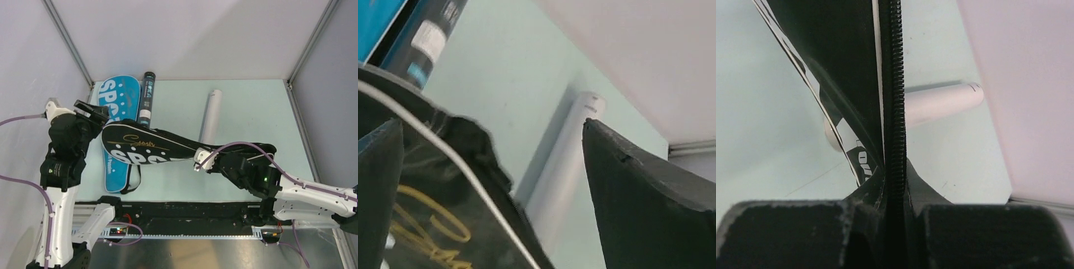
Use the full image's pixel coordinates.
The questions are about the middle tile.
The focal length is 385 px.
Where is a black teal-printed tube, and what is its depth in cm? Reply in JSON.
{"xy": [446, 2], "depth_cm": 54.8}
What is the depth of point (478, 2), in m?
0.680
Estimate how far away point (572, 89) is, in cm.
82.4
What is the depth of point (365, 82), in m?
0.241
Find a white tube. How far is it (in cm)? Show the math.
Pixel: (559, 160)
Endpoints: (545, 164), (578, 176)
Apparent span = √((578 − 545)² + (176 − 164)²) = 35 px
Physical span ≈ 6.2 cm
Depth = focal length × physical span ÷ apparent span = 385 × 6.2 ÷ 35 = 68.2 cm
